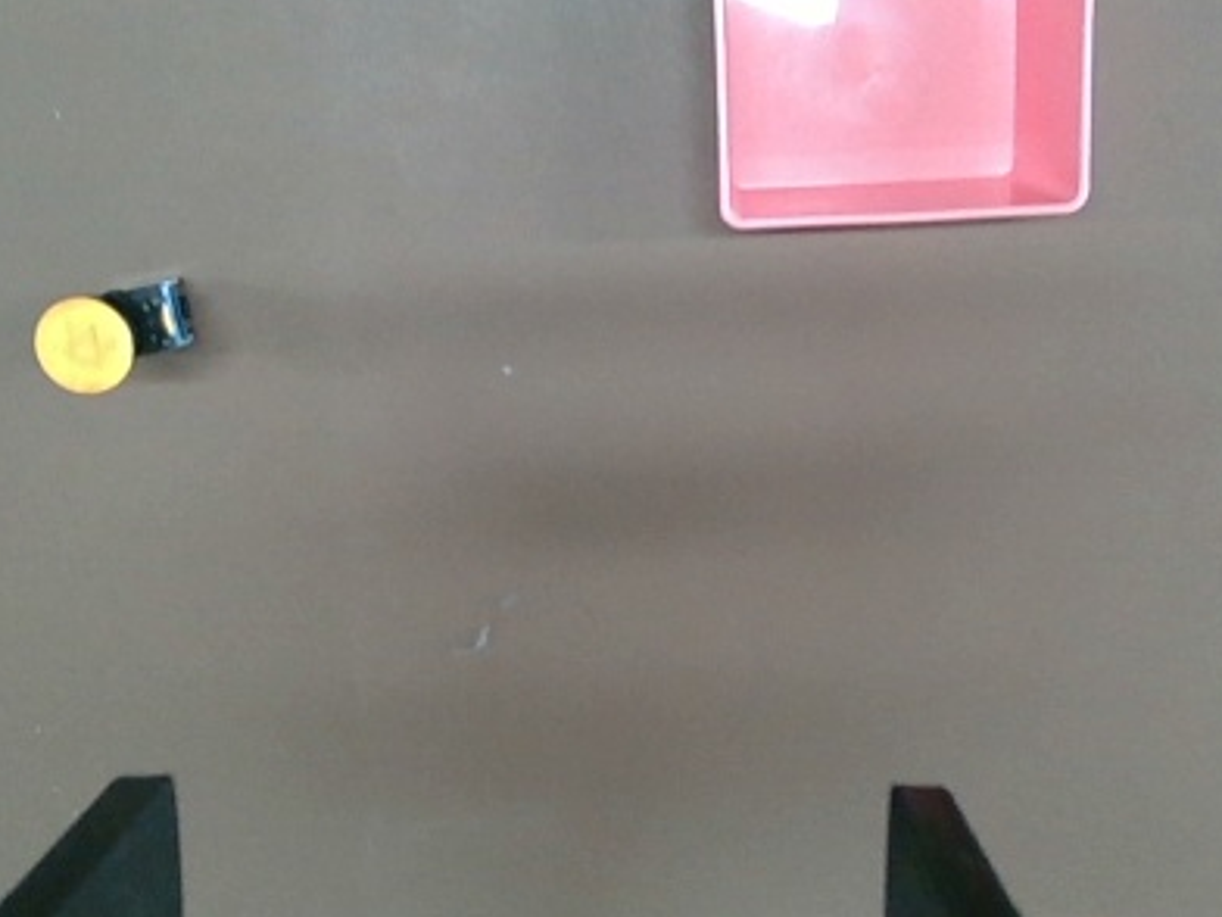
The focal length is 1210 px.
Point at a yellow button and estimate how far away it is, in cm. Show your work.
Pixel: (79, 332)
Edge pixels: (35, 344), (132, 344)
Span in the image = 132 - 35 = 97 px
True span ≈ 3.9 cm
Depth = focal length · true span / span in the image = 1210 · 3.9 / 97 = 48.6 cm
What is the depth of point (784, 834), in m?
0.614
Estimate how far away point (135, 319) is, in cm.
50.9
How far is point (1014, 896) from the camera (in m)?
0.622
